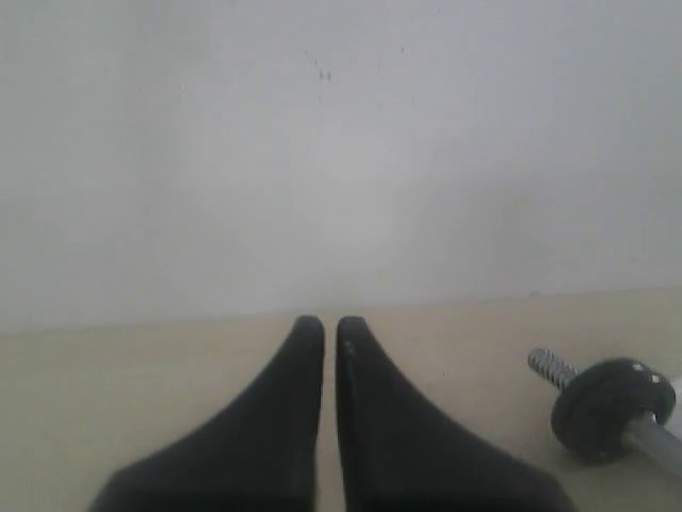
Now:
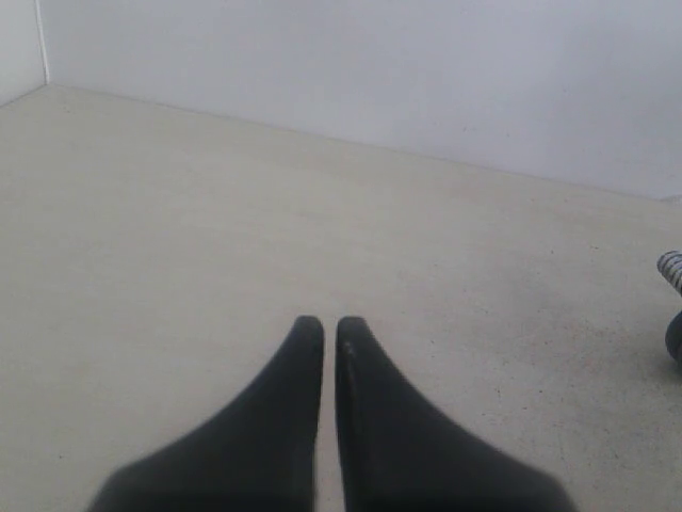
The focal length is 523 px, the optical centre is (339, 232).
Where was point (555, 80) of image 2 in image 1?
[401, 223]
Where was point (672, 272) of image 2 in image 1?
[541, 368]
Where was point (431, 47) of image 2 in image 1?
[288, 221]
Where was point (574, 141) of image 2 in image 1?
[436, 267]
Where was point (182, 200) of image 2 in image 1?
[68, 433]
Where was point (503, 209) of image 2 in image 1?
[393, 346]
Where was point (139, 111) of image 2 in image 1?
[14, 346]
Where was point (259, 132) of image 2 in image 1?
[146, 333]
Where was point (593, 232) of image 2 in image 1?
[475, 345]
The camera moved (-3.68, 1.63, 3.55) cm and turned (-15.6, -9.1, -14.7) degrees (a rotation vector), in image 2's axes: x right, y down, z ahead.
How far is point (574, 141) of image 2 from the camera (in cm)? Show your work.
Match in image 1: (436, 267)
Lens distortion: small
With the camera's turn undone = (436, 267) rotated by (15.6, 9.1, 14.7) degrees = (533, 159)
Parallax in x = 533 - 574 = -41 px
Pixels from centre = 533 - 339 = 194 px
Depth = (focal length * move right - pixels from centre * move ahead) / parallax = (523 * (-3.68) - 194 * 3.55) / (-41) = (-1924.64 - 688.7) / (-41) = -2613.34 / (-41) = 63.7 cm
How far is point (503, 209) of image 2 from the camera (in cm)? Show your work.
Match in image 1: (393, 346)
Lens distortion: small
With the camera's turn undone = (393, 346) rotated by (15.6, 9.1, 14.7) degrees = (463, 225)
Parallax in x = 463 - 503 = -40 px
Pixels from centre = 463 - 339 = 124 px
Depth = (focal length * move right - pixels from centre * move ahead) / parallax = (523 * (-3.68) - 124 * 3.55) / (-40) = (-1924.64 - 440.2) / (-40) = -2364.84 / (-40) = 59.1 cm
